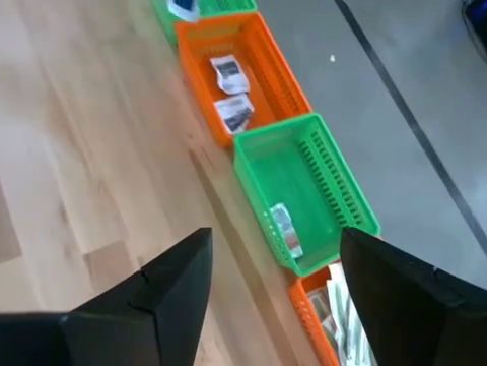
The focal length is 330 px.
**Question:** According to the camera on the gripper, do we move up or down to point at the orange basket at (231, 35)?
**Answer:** Go up to aim at the orange basket at (231, 35).

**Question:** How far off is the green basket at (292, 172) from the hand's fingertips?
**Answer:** About 29.7 centimetres from the green basket at (292, 172).

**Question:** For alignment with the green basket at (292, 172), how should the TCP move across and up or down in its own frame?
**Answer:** In the gripper's own frame, pointing the fingers straight at the green basket at (292, 172) calls for a shift of 4.0 centimetres to the right and 7.3 centimetres down.

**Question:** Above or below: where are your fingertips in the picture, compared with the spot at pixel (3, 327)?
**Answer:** In the picture, the fingertips are above the spot at pixel (3, 327).

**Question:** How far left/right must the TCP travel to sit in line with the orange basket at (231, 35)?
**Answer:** My estimate is 3.5 centimetres to the left.

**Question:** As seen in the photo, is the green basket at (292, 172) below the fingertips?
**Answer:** No.

